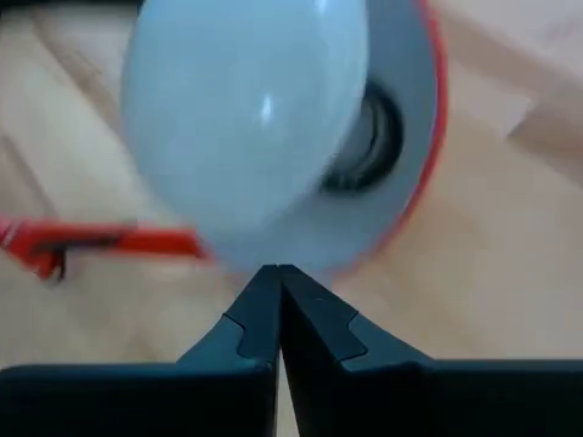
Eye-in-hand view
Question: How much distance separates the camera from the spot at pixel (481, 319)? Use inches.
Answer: Approx. 9 in

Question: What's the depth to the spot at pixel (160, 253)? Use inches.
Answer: Approx. 12 in

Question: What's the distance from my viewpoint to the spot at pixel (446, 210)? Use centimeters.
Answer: Approx. 24 cm

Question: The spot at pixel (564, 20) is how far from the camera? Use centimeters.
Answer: Approx. 24 cm

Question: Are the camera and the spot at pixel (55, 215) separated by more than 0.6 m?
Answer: No

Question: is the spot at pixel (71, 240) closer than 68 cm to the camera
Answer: Yes

